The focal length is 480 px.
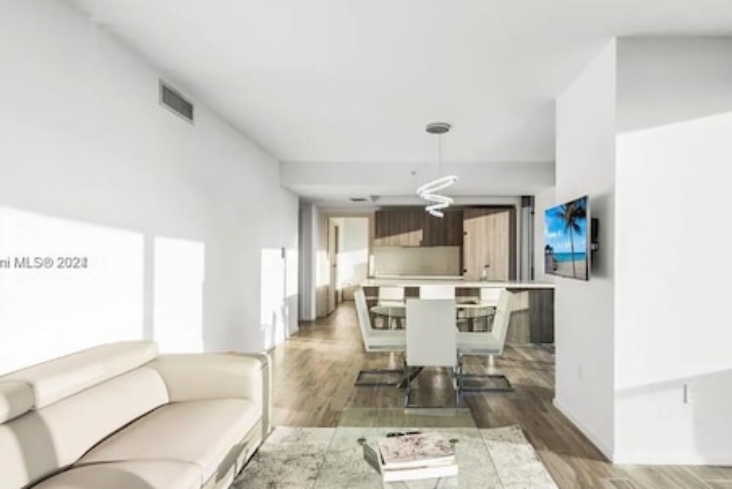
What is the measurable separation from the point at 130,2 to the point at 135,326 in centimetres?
202

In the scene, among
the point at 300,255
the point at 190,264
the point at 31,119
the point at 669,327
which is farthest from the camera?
the point at 300,255

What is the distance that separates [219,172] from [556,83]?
10.6 ft

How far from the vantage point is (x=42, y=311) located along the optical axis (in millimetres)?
2546

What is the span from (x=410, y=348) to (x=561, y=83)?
8.63ft

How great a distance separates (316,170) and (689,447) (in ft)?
18.7

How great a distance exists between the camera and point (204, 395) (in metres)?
2.99

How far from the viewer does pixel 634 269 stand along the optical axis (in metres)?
2.99

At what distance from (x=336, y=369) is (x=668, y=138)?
13.4 ft

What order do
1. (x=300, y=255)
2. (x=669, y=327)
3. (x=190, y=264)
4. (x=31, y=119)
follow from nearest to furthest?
(x=31, y=119)
(x=669, y=327)
(x=190, y=264)
(x=300, y=255)

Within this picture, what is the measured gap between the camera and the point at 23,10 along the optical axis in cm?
247

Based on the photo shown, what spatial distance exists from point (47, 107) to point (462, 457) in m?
2.70

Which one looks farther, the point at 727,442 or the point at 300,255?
the point at 300,255

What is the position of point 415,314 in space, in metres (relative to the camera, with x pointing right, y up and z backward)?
(0.46, -0.65, -4.36)

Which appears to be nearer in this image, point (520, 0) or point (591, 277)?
point (520, 0)

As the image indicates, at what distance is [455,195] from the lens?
27.0 ft

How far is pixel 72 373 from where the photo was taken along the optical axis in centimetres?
232

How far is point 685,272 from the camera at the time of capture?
295 centimetres

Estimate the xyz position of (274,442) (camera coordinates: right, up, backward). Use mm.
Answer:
(-638, -1405, -3371)

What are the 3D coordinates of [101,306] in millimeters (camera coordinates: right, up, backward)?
(-1606, -387, -3019)

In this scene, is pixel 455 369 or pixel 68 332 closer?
pixel 68 332

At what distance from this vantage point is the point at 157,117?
372cm

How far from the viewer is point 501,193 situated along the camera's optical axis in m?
7.61
